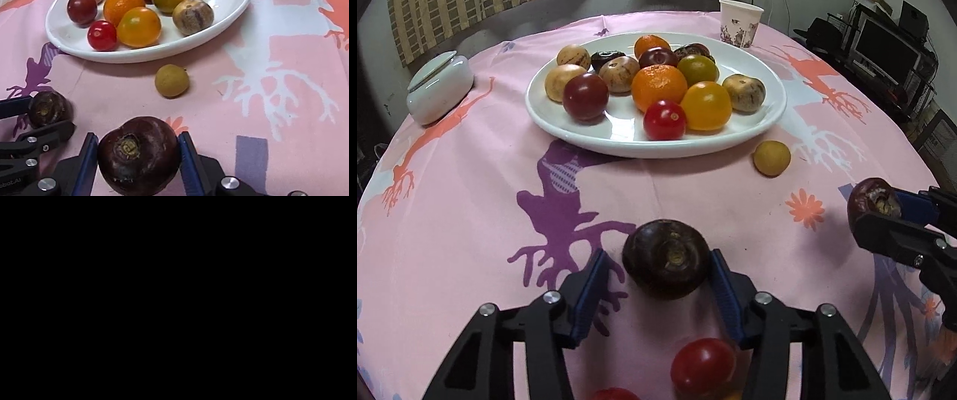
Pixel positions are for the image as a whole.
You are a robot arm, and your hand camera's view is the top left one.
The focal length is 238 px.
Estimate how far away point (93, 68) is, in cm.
23.9
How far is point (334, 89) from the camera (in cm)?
14.7
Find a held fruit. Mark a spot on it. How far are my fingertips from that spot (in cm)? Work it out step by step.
Where the fingertips would meet: at (141, 144), depth ≈ 12.9 cm
Held fruit: at (139, 157), depth ≈ 10.3 cm
Ahead = object depth − fingertip depth = 10.3 − 12.9 = -2.6 cm
Right of the fingertips ≈ -0.1 cm
Down from the fingertips ≈ -0.1 cm
Straight-line distance = √(ahead² + right² + down²) = √((-2.6)² + (-0.1)² + (-0.1)²) = 2.6 cm
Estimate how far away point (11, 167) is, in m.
0.120
